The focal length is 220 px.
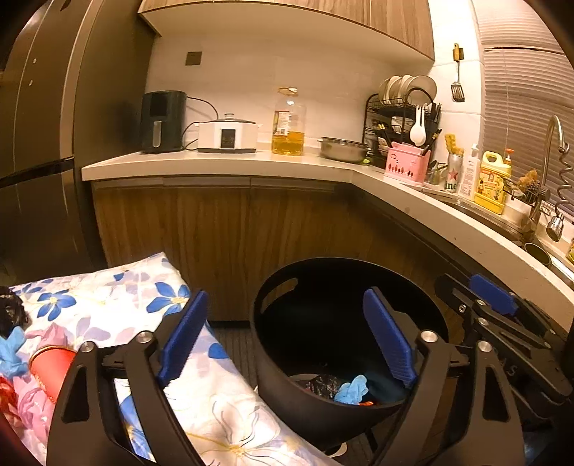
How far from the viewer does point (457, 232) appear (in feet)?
0.993

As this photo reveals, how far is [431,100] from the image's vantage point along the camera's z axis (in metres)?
0.795

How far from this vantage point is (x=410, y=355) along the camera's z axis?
6.1cm

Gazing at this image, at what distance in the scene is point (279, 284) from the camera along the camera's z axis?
278 mm

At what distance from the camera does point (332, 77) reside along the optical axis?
1.042 m

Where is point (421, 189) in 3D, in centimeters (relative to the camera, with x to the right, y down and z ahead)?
(46.9, -15.8, 65.0)

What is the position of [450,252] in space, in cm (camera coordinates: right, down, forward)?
(32.2, 3.5, 34.6)

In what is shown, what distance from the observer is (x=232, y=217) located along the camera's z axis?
2.375ft

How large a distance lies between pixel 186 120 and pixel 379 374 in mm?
1299

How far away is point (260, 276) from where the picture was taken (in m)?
0.848

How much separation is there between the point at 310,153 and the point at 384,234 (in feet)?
2.612

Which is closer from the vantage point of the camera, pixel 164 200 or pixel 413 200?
pixel 413 200

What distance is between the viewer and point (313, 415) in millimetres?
138

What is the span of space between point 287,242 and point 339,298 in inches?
19.12

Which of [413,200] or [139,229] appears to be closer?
[413,200]

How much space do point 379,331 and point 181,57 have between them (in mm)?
1410

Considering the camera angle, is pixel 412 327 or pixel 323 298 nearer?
pixel 412 327

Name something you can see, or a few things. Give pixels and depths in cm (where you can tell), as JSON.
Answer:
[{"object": "dark crumpled bag", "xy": [321, 384], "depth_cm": 33.8}, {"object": "blue glove", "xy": [352, 389], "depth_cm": 29.0}, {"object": "flowered cloth", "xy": [108, 301], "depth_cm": 26.1}, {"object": "black bin", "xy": [273, 344], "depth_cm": 30.9}, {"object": "red can", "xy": [50, 366]}]
